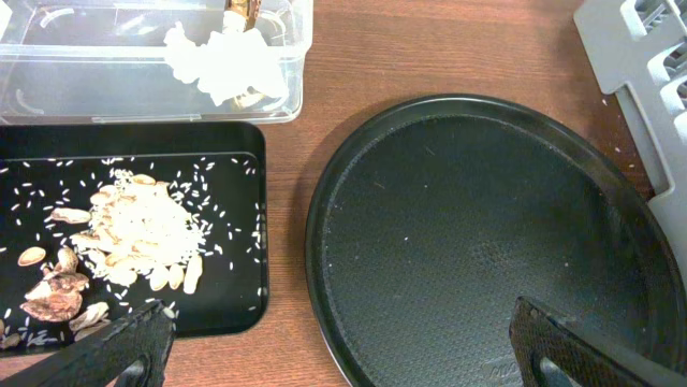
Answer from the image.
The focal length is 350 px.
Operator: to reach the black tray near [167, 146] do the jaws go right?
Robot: No
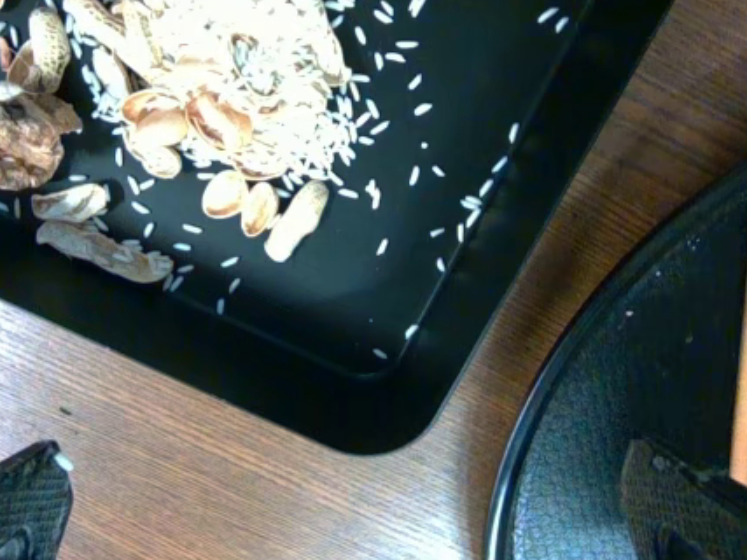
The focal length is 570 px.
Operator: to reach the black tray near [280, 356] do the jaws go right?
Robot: No
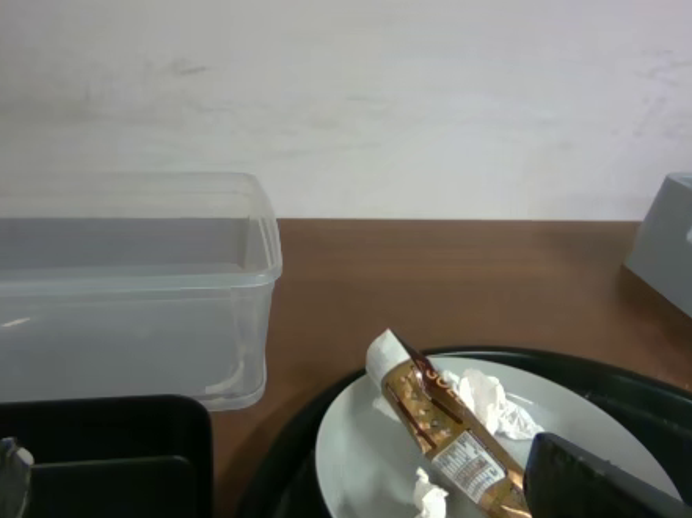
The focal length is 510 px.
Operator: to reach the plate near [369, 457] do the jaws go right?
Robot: Yes
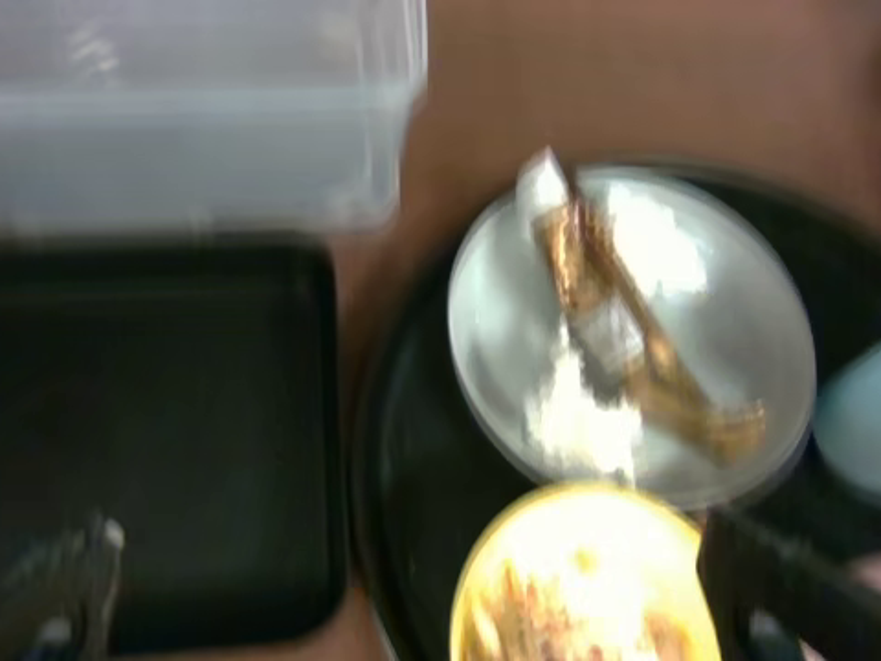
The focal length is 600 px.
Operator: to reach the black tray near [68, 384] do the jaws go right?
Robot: No
